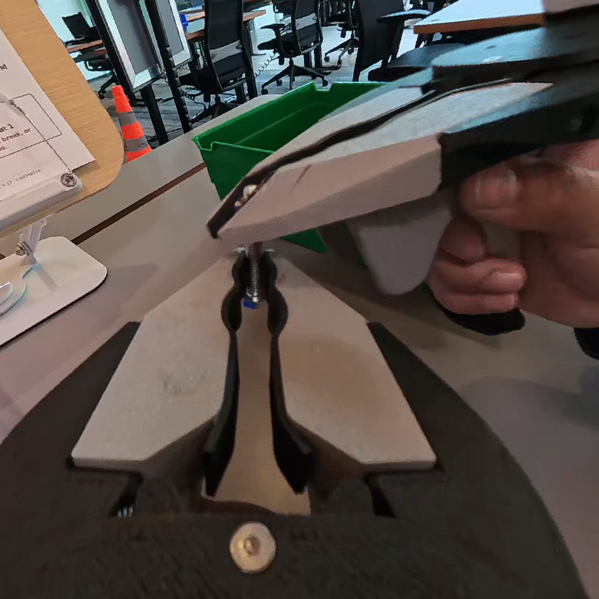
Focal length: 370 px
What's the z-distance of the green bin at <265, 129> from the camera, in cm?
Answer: about 45.0 centimetres
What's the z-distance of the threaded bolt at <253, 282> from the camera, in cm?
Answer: about 12.8 centimetres
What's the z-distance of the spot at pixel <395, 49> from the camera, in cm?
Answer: about 212.3 centimetres
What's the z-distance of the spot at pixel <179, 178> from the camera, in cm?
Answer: about 56.0 centimetres
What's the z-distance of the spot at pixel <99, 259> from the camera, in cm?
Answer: about 40.9 centimetres
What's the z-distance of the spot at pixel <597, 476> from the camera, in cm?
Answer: about 21.2 centimetres
